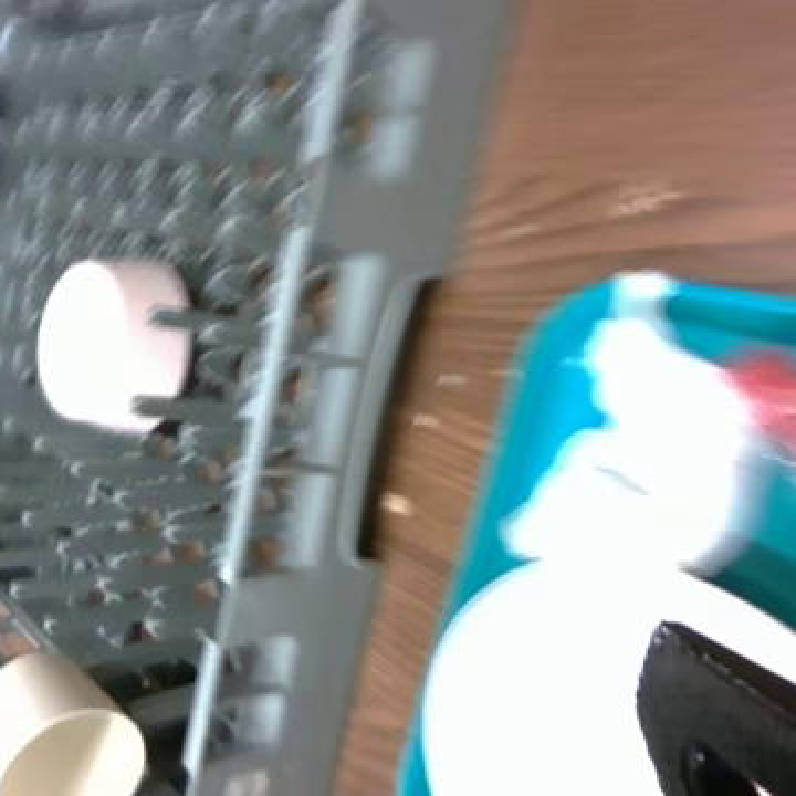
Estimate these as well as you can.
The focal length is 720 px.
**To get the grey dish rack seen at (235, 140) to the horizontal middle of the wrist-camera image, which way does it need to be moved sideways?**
right

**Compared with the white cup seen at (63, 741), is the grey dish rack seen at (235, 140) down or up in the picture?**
up

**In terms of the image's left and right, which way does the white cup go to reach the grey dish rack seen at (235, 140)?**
right

